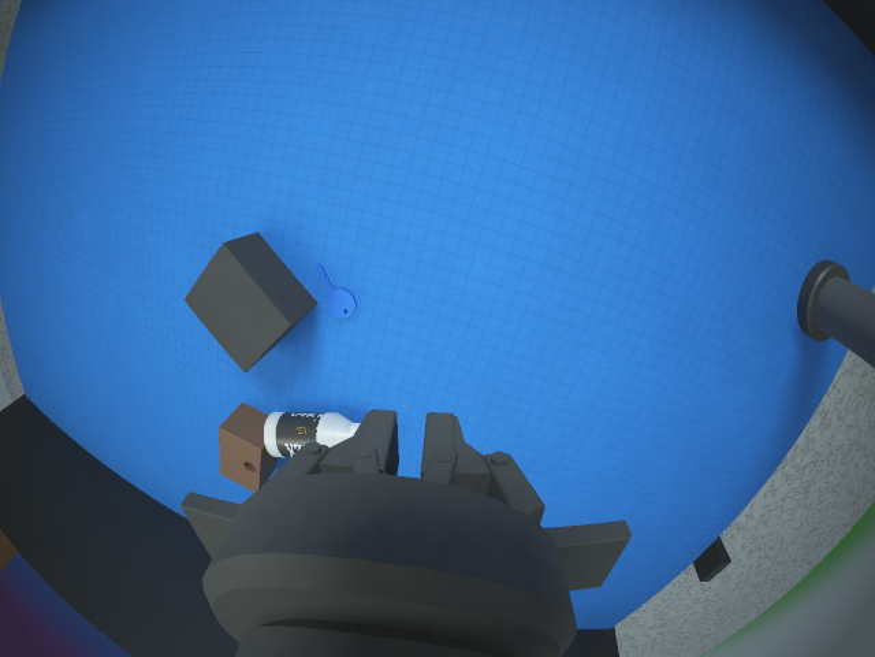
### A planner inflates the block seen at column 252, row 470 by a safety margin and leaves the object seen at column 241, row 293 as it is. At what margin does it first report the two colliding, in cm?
9

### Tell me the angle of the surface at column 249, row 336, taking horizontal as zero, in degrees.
0

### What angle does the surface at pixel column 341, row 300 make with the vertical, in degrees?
90

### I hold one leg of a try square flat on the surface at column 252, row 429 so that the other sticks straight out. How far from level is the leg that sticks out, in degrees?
0

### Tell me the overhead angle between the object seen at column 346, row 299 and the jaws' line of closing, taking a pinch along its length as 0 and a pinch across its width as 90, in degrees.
42

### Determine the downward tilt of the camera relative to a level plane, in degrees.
67

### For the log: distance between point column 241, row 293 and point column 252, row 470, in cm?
21

